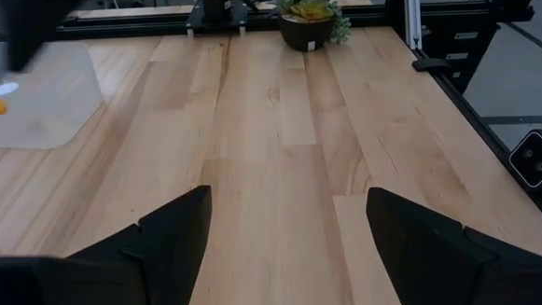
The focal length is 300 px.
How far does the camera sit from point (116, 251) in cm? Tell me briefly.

Maybe 6.1 cm.

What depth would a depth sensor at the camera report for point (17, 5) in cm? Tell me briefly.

Roughly 17.6 cm from the viewpoint.

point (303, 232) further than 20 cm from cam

yep

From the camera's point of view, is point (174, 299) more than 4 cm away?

yep

